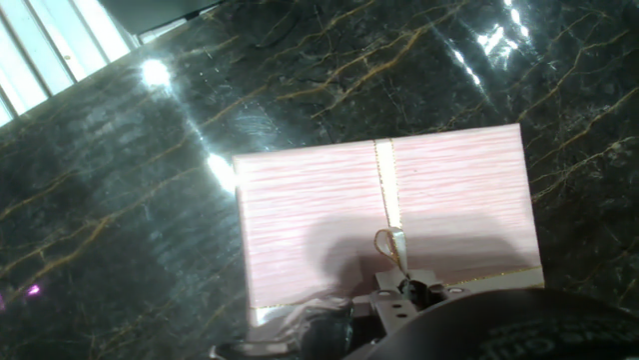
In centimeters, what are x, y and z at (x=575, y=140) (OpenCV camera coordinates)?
(18.5, -3.2, 33.7)

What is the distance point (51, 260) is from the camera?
0.301 metres

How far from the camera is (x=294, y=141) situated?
1.052ft

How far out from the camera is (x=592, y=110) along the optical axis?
34.0 cm

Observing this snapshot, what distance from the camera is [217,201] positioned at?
0.313 m

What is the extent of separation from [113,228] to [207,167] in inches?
2.91

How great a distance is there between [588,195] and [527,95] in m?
0.086

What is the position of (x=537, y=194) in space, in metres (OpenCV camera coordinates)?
(0.154, 0.008, 0.331)

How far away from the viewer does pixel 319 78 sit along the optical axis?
32.6 centimetres

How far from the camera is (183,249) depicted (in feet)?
1.012

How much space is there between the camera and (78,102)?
1.019 ft

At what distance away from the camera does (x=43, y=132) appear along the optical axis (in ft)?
1.008

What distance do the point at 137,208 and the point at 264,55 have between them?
13.8 centimetres

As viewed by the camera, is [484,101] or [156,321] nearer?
[156,321]

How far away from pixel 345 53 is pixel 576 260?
0.225 meters

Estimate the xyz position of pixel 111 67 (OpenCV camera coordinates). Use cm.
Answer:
(-14.9, -8.0, 31.4)

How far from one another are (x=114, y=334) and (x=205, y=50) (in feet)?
0.663

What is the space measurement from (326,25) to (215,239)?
0.566 feet

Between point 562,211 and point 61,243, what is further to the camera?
point 562,211

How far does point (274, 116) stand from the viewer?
0.321 meters

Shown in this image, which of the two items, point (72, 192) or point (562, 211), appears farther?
point (562, 211)
